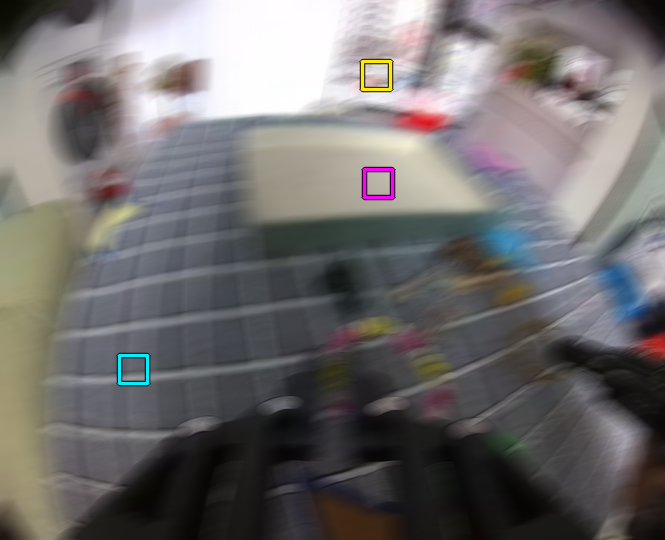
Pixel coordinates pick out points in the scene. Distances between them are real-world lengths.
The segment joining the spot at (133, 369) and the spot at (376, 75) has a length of 2.219 m.
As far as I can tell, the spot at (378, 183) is 0.297 m from the camera.
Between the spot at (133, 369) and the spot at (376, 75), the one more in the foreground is the spot at (133, 369).
